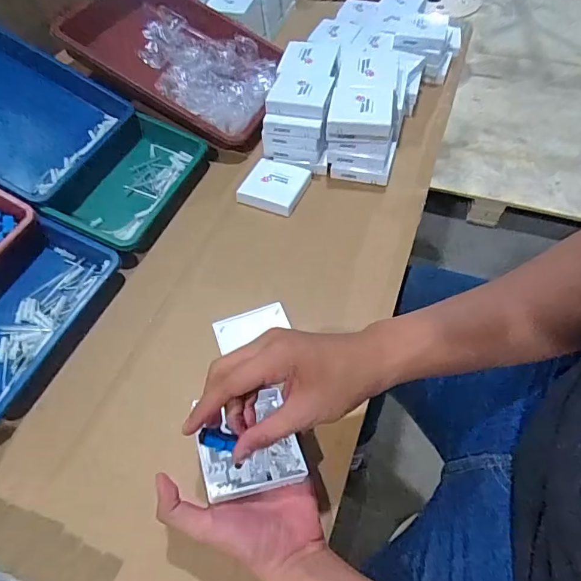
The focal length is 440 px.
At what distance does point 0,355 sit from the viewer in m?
0.49

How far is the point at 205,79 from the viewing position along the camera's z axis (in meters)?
0.73

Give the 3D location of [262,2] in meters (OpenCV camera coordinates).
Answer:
(-0.056, -0.566, 0.843)

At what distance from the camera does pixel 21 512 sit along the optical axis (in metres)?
0.42

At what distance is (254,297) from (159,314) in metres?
0.12

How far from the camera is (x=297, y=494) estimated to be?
1.274 feet

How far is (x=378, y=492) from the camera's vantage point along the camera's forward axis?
1.10 m

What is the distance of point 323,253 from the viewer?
584mm

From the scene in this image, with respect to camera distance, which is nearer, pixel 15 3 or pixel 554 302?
pixel 554 302

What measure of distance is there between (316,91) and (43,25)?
1.701ft

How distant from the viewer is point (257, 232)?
0.61 m

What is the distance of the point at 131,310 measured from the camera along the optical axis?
1.750 feet

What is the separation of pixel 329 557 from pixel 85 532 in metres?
0.22

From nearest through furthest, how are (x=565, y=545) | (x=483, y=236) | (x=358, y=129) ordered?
(x=565, y=545) → (x=358, y=129) → (x=483, y=236)

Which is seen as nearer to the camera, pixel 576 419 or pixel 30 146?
pixel 576 419

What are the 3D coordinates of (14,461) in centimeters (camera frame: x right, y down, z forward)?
(-27.5, 17.0, 43.4)

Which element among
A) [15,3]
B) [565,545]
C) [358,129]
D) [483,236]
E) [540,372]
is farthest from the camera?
[483,236]

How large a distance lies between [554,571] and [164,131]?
0.68 meters

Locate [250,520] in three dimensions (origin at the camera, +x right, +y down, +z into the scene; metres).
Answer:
(-0.033, 0.186, 0.365)

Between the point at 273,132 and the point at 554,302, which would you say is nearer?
the point at 554,302

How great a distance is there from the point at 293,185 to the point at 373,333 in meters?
0.34

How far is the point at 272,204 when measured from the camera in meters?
0.63

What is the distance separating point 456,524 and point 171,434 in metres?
0.28
